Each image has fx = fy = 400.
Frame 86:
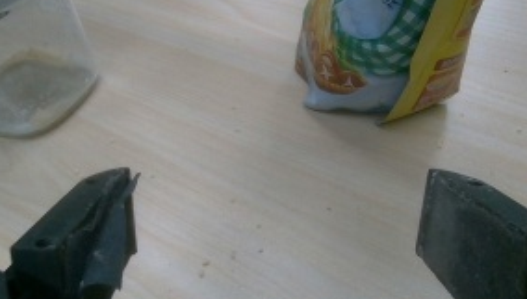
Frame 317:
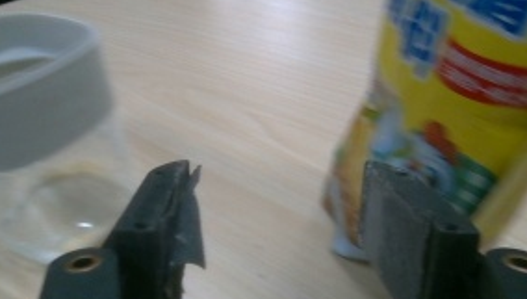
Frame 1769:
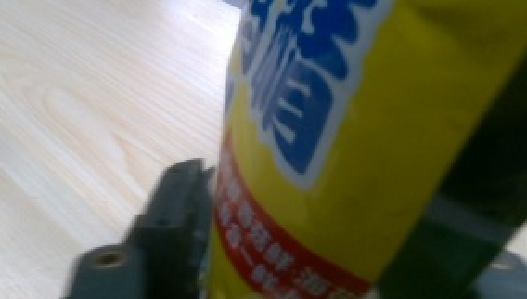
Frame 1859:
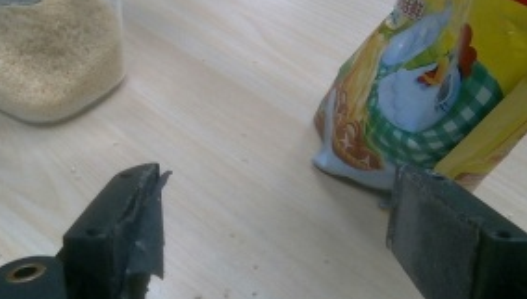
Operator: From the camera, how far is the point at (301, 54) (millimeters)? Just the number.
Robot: 287
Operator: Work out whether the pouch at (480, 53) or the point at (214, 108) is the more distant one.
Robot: point at (214, 108)
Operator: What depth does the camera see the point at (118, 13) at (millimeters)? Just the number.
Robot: 201
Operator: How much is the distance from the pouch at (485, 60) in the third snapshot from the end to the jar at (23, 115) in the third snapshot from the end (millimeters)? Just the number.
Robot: 156
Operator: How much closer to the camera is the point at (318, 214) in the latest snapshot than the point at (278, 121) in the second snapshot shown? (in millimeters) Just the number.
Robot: 109
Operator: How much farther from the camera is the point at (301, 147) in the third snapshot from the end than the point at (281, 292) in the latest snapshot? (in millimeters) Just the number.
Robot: 115
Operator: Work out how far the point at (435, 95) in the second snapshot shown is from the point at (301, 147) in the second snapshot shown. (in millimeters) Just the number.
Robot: 146
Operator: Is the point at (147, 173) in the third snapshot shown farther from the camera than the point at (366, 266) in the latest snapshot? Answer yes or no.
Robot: Yes
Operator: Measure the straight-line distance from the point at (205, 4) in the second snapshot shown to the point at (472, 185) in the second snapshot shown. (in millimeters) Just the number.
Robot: 439
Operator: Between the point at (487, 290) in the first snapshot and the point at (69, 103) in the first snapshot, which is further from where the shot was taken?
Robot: point at (69, 103) in the first snapshot
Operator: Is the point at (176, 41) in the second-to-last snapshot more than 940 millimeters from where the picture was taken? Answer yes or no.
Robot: No
